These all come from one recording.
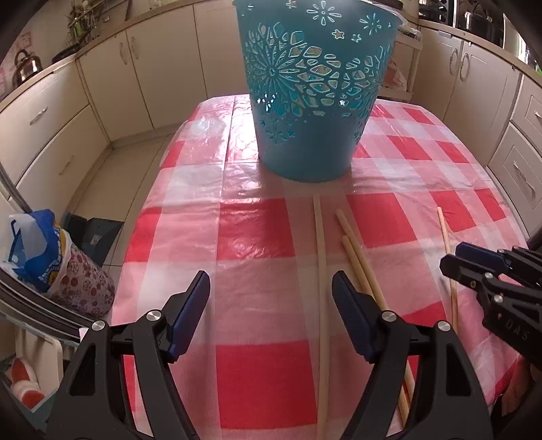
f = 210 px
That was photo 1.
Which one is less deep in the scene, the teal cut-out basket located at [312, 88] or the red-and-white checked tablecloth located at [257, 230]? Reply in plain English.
The teal cut-out basket.
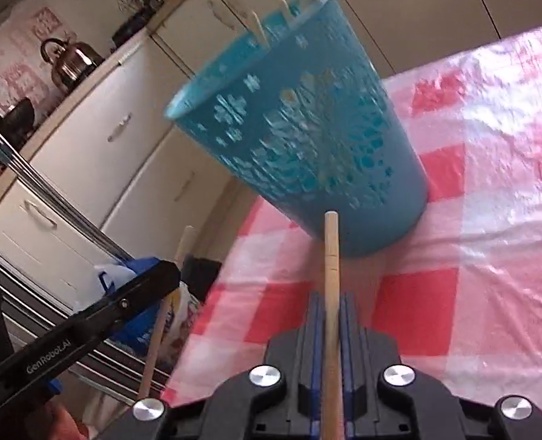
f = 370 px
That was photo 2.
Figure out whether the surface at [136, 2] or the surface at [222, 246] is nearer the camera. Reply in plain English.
The surface at [222, 246] is closer to the camera.
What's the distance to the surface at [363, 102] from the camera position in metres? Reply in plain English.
I'd estimate 0.19 m.
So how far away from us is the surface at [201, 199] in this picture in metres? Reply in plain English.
Estimated at 1.44 m.
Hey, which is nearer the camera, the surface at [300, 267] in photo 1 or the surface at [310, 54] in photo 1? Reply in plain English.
Looks like the surface at [310, 54] in photo 1.
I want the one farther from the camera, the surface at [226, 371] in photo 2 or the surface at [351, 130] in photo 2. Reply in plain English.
Probably the surface at [226, 371] in photo 2.
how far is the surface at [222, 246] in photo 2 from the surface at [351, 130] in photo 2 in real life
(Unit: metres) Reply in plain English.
approx 1.24 m
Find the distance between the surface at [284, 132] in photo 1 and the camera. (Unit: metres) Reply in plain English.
Approximately 0.15 m.
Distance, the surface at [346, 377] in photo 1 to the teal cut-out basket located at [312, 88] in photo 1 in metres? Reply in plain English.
~0.18 m
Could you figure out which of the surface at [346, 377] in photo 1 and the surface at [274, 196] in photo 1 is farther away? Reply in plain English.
The surface at [274, 196] in photo 1 lies farther out.
